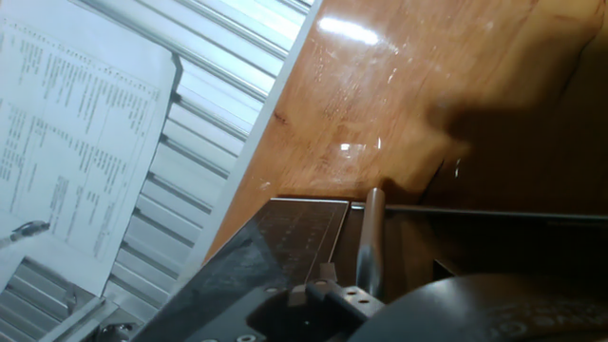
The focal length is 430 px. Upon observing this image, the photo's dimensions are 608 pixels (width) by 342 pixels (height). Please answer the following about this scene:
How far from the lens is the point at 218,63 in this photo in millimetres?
419

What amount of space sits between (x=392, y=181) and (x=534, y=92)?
145 millimetres

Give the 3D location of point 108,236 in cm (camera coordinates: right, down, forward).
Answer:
(-22.5, 7.1, 48.3)

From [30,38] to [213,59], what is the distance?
0.20 meters

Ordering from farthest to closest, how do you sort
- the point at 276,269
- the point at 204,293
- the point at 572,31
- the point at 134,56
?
the point at 134,56
the point at 572,31
the point at 276,269
the point at 204,293

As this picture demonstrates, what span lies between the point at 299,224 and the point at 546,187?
0.23 meters

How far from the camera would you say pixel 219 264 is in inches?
9.87

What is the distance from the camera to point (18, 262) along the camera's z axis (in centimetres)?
51.2

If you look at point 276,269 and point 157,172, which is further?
point 157,172

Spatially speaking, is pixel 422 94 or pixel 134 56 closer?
pixel 422 94

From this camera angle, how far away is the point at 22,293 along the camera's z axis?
0.52m

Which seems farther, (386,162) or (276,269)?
(386,162)

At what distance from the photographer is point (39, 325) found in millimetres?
529

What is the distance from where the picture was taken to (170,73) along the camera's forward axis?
1.401 ft

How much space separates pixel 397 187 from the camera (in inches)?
16.31

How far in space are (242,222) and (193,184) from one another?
66 mm

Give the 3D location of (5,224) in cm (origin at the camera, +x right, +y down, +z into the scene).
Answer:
(-35.6, 6.1, 50.2)

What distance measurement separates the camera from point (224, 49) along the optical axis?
415mm

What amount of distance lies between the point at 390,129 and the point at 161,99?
230mm

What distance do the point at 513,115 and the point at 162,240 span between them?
375mm

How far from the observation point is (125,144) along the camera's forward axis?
45.3 centimetres

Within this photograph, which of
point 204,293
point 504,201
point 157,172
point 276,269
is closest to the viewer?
point 204,293

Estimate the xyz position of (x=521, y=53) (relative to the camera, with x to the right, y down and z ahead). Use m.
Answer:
(0.181, -0.102, 0.370)
